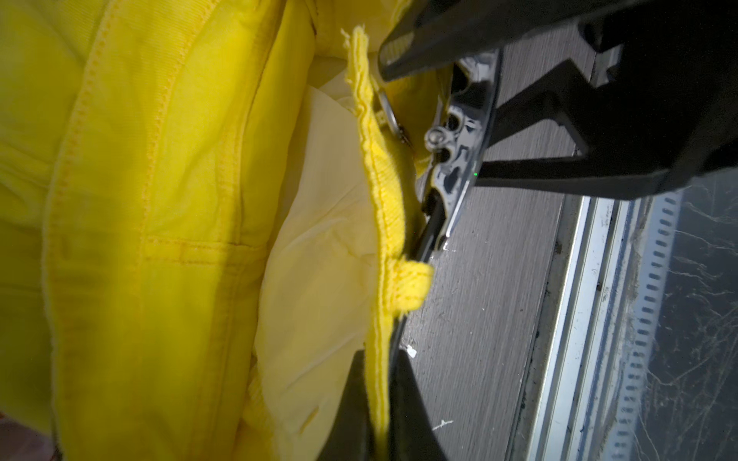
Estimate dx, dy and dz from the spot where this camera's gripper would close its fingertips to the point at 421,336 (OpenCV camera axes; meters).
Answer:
(0.037, 0.037, 0.115)

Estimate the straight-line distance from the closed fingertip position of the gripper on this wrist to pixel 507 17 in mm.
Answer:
106

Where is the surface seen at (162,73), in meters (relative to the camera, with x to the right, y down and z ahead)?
(-0.106, -0.069, 0.128)

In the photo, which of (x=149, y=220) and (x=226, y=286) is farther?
(x=226, y=286)

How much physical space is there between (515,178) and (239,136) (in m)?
0.148

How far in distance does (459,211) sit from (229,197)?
0.132m

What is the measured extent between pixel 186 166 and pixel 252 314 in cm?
9.2

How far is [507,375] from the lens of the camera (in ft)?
0.758

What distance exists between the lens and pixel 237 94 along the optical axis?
150mm

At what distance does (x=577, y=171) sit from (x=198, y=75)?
0.599 ft

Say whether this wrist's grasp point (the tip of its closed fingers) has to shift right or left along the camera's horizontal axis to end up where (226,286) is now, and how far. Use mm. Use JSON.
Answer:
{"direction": "left", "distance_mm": 89}

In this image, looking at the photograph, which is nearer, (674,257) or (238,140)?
(238,140)

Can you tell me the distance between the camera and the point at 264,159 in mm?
160

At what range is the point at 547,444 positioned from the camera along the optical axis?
0.245m

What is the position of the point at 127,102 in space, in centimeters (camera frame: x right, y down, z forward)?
(-11.9, -5.3, 12.3)

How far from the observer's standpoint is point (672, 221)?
10.68 inches

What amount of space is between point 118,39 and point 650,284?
1.490ft

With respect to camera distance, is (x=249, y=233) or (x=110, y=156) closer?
(x=110, y=156)

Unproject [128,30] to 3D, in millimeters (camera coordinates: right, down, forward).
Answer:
(-116, -84, 121)

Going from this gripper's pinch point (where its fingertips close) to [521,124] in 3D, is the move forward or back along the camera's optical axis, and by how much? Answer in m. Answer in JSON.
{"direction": "forward", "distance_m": 0.034}

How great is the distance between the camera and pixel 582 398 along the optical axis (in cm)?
25.4

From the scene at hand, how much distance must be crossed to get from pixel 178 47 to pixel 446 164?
14.6 cm

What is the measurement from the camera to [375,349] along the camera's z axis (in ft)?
0.220

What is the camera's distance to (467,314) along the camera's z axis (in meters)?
0.220

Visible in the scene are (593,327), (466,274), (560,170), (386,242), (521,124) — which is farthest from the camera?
(593,327)

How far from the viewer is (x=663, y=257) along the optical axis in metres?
0.271

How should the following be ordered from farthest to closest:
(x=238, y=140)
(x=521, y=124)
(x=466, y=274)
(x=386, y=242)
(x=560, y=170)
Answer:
(x=466, y=274) > (x=238, y=140) > (x=521, y=124) > (x=560, y=170) > (x=386, y=242)
